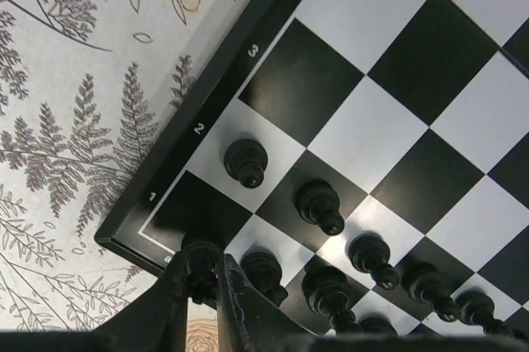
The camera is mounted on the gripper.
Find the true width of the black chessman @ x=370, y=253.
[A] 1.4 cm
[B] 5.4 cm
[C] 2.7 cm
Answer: [A] 1.4 cm
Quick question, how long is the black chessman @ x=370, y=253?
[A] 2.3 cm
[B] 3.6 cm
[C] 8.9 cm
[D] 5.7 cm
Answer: [A] 2.3 cm
